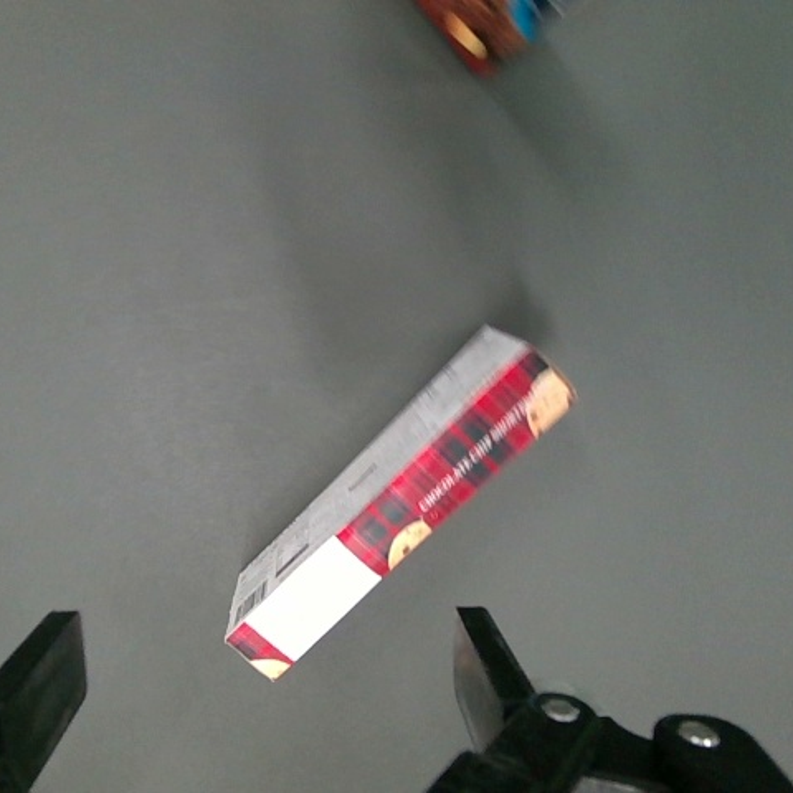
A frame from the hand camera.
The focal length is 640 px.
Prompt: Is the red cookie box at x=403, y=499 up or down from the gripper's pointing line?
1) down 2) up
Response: 1

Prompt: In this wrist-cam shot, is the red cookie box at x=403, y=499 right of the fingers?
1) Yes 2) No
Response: 1

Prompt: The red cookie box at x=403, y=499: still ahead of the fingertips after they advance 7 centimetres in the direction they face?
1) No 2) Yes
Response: 2

